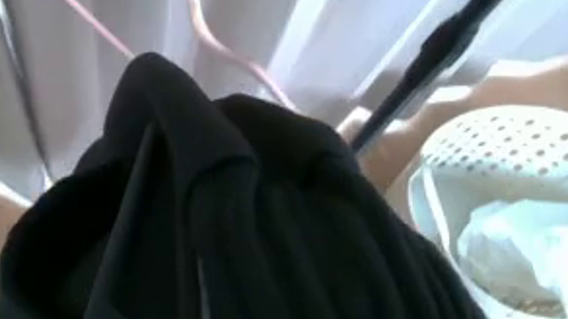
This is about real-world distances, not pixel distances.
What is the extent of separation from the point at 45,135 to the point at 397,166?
804 mm

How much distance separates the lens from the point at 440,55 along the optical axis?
0.612 m

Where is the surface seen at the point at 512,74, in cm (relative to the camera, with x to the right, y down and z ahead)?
(54.1, -20.7, 166.9)

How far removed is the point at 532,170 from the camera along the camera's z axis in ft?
4.519

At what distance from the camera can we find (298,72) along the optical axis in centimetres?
130.0

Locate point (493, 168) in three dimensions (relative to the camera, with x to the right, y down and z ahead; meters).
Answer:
(0.421, 0.017, 1.419)

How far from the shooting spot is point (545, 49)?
1.557m

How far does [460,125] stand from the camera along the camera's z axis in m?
1.228

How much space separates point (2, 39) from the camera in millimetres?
743

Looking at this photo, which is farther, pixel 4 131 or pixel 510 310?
pixel 510 310

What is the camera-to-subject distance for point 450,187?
1450mm

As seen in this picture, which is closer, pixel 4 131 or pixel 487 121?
pixel 4 131

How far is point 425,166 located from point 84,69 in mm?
576

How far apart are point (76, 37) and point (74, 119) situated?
0.714 feet

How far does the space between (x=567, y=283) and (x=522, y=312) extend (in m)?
0.088

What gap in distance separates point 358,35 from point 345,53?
62 mm

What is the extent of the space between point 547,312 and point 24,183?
0.927m

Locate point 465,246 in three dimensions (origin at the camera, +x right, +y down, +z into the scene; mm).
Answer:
(343, 167, 1324)

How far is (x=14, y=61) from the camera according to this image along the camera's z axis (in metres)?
0.788

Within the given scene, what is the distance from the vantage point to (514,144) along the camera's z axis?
1.348 metres
